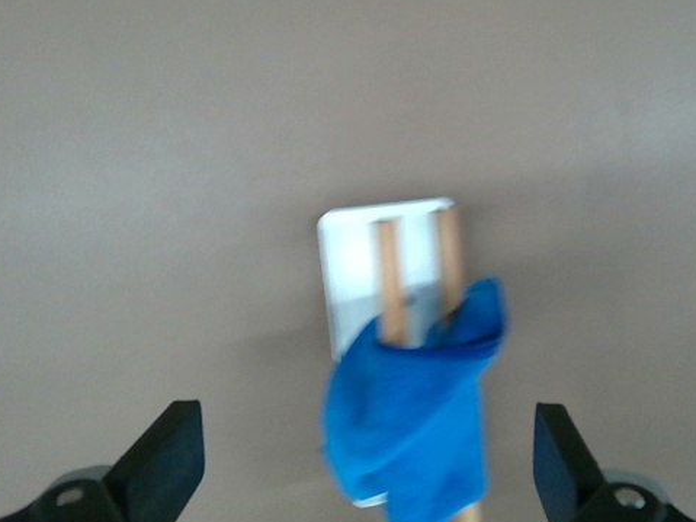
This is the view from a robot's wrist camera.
From the fingertips, the distance to the blue cloth at (401, 413) comes to 15.8 centimeters.
